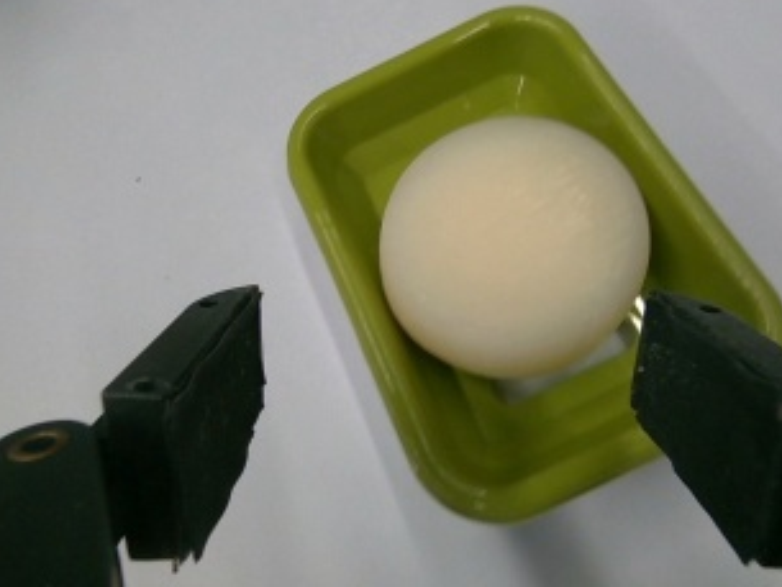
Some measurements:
In the frame, the small green tray located at column 370, row 114 relative to the cream round ball located at column 514, row 262 is on the left.
Sliding the cream round ball located at column 514, row 262 over to the small green tray located at column 370, row 114 would move it in the image in this vertical direction: up.
